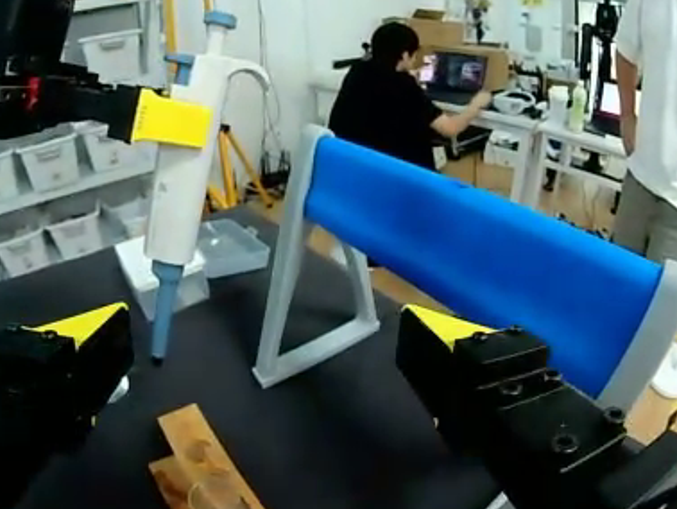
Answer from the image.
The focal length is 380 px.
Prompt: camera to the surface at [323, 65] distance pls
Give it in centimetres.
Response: 268 cm

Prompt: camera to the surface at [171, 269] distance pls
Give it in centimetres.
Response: 21 cm

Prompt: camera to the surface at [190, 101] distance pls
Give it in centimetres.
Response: 17 cm

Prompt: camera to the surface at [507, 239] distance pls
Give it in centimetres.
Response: 18 cm

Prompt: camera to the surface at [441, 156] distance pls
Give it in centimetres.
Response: 284 cm

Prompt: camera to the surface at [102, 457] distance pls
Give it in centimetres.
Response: 29 cm

